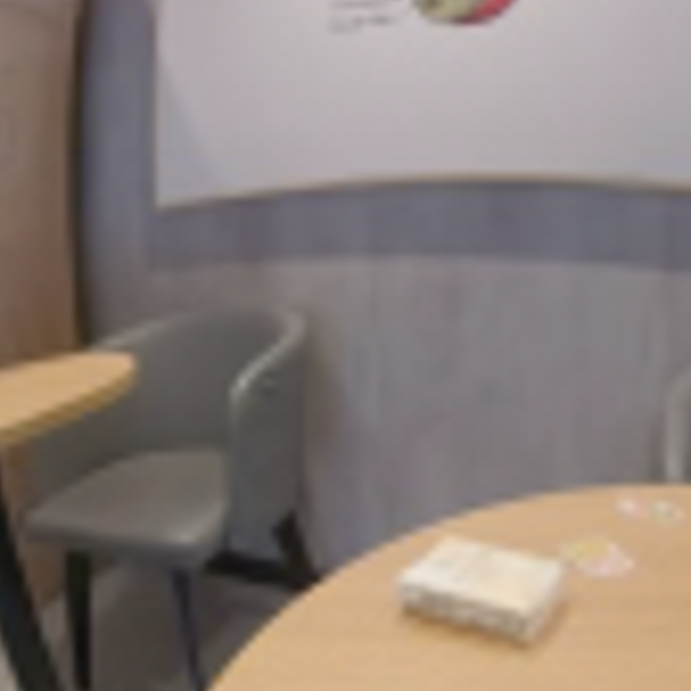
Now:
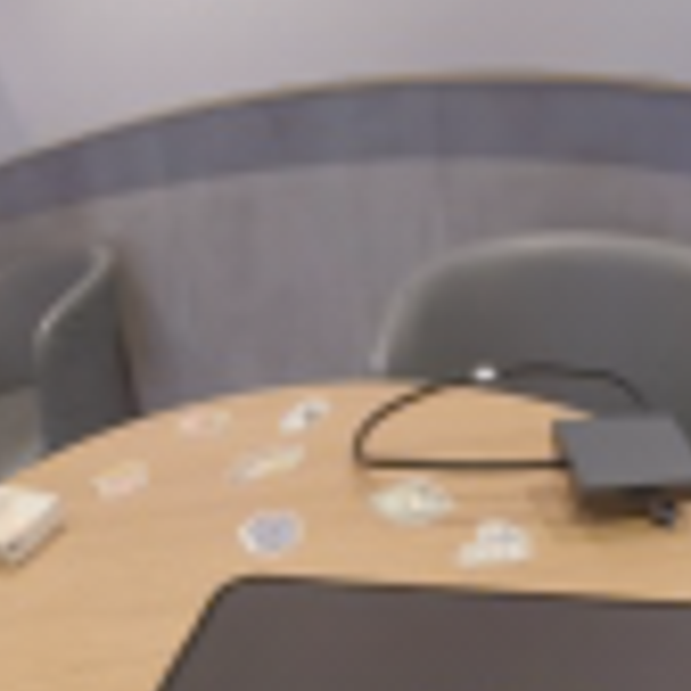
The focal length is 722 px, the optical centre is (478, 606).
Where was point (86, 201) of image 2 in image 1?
[272, 261]
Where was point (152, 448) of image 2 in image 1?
[606, 526]
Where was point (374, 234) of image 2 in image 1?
[591, 339]
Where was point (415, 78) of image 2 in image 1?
[649, 184]
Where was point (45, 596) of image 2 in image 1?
[608, 682]
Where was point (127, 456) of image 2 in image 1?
[579, 531]
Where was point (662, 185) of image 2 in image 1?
out of view
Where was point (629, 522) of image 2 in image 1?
out of view
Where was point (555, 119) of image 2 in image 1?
out of view
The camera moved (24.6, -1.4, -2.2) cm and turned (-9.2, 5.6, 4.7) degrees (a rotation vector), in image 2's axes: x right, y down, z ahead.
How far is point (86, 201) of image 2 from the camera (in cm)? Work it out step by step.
Match in image 1: (272, 261)
Lens distortion: too large to triangulate
Estimated depth ~ 131.2 cm
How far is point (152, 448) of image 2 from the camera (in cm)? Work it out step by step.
Match in image 1: (606, 526)
Lens distortion: too large to triangulate
Estimated depth ~ 43.8 cm
